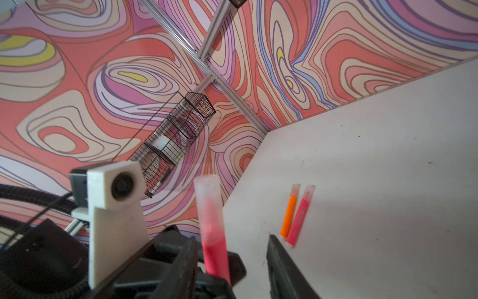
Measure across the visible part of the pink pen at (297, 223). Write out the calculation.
Physical size ≈ 13.8 cm
Edges: (289, 244), (312, 185)
Size in pixels = √((312 - 289)² + (244 - 185)²) = 63 px
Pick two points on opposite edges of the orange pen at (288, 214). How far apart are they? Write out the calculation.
Physical size ≈ 13.1 cm
Edges: (283, 237), (297, 184)
Size in pixels = √((297 - 283)² + (237 - 184)²) = 55 px
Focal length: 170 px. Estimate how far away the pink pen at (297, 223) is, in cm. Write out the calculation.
Distance = focal length · physical size / size in pixels = 170 · 13.8 / 63 = 37.2 cm
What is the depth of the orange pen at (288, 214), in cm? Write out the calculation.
Distance = focal length · physical size / size in pixels = 170 · 13.1 / 55 = 40.5 cm
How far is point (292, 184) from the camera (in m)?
0.463
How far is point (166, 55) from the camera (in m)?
0.714
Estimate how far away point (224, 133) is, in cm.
79.6
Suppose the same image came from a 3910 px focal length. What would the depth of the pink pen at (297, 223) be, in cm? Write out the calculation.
Distance = focal length · physical size / size in pixels = 3910 · 13.8 / 63 = 856.5 cm
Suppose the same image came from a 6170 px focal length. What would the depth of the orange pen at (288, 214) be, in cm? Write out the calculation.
Distance = focal length · physical size / size in pixels = 6170 · 13.1 / 55 = 1469.6 cm
